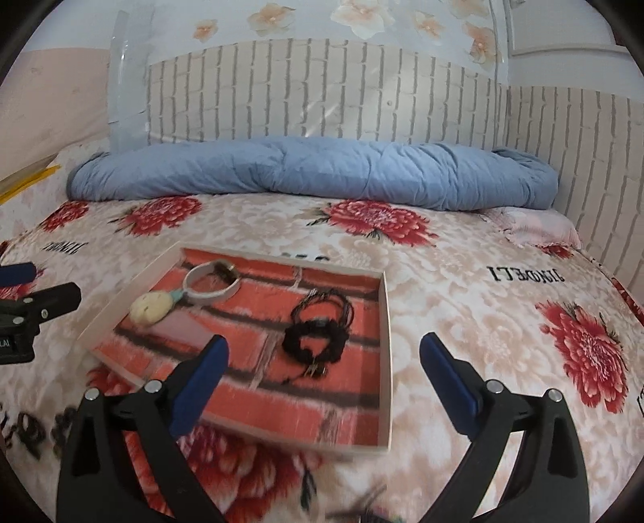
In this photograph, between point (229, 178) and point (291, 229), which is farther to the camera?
point (229, 178)

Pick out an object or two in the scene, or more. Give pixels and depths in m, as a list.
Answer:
- bedspread (463, 289): 0.353 m
- pale brick-pattern wall (323, 92): 0.886 m
- rolled blue quilt (313, 172): 0.660 m
- shallow tray (384, 363): 0.225 m

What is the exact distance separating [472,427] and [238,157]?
765mm

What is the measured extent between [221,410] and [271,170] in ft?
2.038

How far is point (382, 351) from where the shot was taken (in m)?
0.246

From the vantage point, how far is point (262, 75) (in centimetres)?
83.2

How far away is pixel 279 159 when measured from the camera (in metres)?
0.671

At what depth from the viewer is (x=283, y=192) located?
27.61 inches

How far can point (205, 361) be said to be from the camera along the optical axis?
0.086 m

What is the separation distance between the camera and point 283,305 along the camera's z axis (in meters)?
0.312

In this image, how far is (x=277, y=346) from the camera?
0.256 metres

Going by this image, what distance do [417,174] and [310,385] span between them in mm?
645

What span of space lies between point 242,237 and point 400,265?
0.292m

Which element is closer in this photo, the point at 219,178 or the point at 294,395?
the point at 294,395

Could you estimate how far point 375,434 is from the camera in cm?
17.5

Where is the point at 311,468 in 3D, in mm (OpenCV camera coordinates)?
(-9, 165, 150)

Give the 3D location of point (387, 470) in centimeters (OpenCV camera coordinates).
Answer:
(5.3, 17.0, 14.6)

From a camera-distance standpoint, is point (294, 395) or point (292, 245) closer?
point (294, 395)
